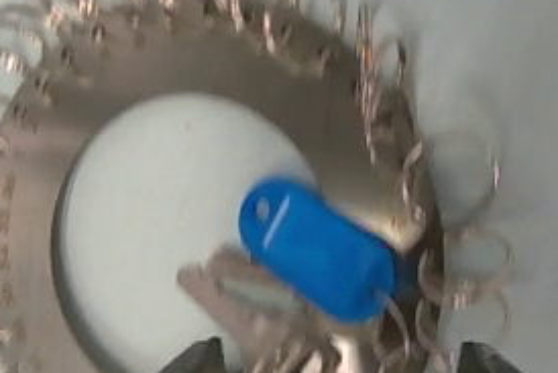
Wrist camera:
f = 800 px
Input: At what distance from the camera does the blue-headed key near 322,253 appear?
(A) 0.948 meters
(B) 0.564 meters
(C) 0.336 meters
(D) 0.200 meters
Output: (D) 0.200 meters
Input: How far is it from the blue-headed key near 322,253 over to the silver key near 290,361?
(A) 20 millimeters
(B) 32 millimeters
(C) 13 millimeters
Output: (B) 32 millimeters
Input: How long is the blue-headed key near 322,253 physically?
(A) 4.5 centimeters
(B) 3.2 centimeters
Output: (A) 4.5 centimeters
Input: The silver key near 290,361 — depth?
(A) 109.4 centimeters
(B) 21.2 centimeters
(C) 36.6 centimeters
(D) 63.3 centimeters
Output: (B) 21.2 centimeters
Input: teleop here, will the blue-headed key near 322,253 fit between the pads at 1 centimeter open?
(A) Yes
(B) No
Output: (B) No
